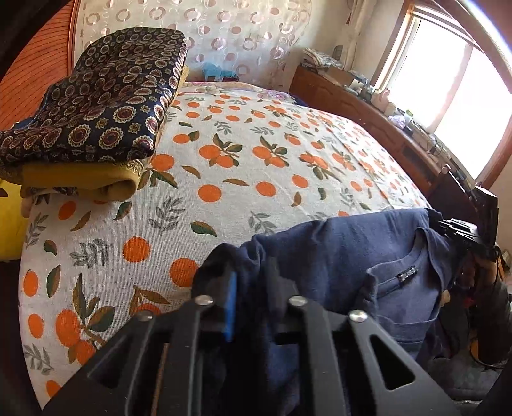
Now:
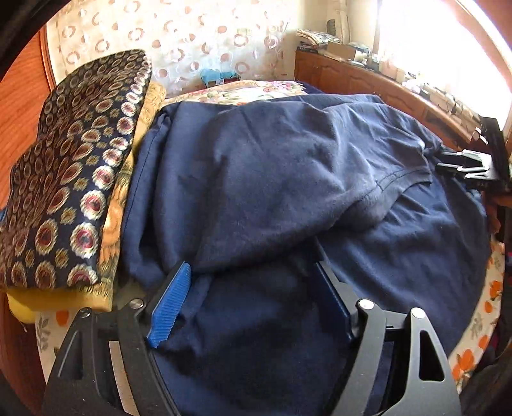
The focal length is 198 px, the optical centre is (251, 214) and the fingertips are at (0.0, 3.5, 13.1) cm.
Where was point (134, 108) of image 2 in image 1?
[179, 73]
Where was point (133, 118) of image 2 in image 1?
[178, 80]
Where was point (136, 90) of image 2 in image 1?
[180, 62]
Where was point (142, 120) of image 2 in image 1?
[178, 86]
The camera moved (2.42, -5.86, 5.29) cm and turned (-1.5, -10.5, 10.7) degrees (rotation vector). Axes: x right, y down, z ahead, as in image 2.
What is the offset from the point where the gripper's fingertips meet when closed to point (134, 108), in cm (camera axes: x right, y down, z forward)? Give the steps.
In image 1: (179, 73)
Lens distortion: significant, but it mostly cancels in the depth
With the camera's turn undone = (179, 73) rotated by (1.5, 10.5, -10.7) degrees = (193, 86)
Shift in x = 193 − 134 = 59 px
Pixels from centre = 193 − 251 = -58 px
Depth = (focal length × move right − pixels from centre × move ahead) / shift = (198 × 2.42 − (-58) × 5.29) / 59 = (479.16 − (-306.82)) / 59 = 785.98 / 59 = 13.3 cm
Right of the camera ≈ -10.2 cm
Down from the camera ≈ -9.4 cm
Offset = (right, down, depth) − fingertips = (-10.2, -9.4, 13.3) − (0.0, 3.5, 13.1) = (-10.2, -12.9, 0.2) cm
Would the fingertips close on that exact spot? no
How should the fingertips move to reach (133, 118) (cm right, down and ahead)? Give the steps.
In image 1: (178, 80)
Lens distortion: significant, but it mostly cancels in the depth
With the camera's turn undone = (178, 80) rotated by (1.5, 10.5, -10.7) degrees = (193, 93)
Shift in x = 193 − 133 = 60 px
Pixels from centre = 193 − 251 = -58 px
Depth = (focal length × move right − pixels from centre × move ahead) / shift = (198 × 2.42 − (-58) × 5.29) / 60 = (479.16 − (-306.82)) / 60 = 785.98 / 60 = 13.1 cm
Right of the camera ≈ -9.9 cm
Down from the camera ≈ -8.1 cm
Offset = (right, down, depth) − fingertips = (-9.9, -8.1, 13.1) − (0.0, 3.5, 13.1) = (-9.9, -11.6, 0.0) cm
Would the fingertips close on that exact spot? no
